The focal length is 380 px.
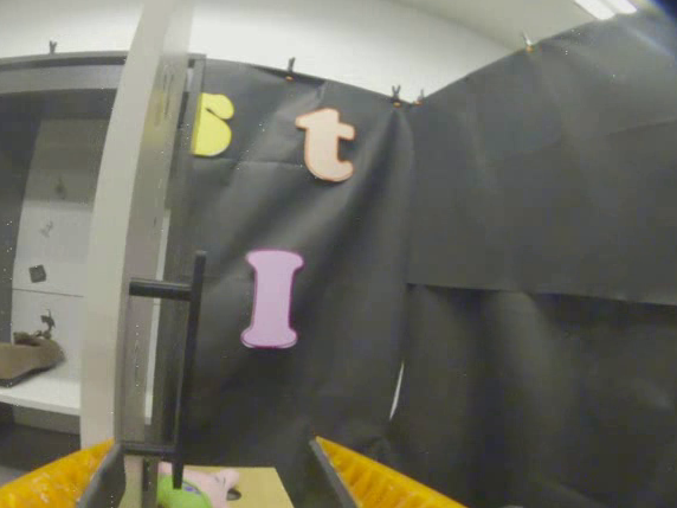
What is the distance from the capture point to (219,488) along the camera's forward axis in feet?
2.147

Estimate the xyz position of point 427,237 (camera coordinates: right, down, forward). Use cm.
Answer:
(27.7, -6.1, 114.5)

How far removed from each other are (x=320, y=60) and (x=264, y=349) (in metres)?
1.125

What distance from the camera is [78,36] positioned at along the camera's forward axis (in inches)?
34.99

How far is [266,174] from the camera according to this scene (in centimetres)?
107.5

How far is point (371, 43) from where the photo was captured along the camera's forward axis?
50.71 inches

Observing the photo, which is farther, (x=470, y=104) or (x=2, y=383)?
(x=470, y=104)

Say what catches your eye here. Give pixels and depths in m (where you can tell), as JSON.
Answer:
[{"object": "cabinet door", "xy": [142, 220]}, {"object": "pale shelf", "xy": [21, 394], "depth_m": 0.387}]

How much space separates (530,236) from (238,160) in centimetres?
82.9

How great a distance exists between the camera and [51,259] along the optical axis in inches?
24.07

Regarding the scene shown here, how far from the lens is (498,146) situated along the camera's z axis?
3.100 feet

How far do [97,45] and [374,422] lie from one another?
170.7 centimetres

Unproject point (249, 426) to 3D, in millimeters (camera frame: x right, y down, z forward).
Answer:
(-237, 586, 1001)

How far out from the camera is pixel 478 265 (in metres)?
0.972

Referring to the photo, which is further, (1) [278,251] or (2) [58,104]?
(1) [278,251]

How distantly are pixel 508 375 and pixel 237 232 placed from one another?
2.760ft

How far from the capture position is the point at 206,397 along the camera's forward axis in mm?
961

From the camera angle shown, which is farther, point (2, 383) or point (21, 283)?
point (21, 283)
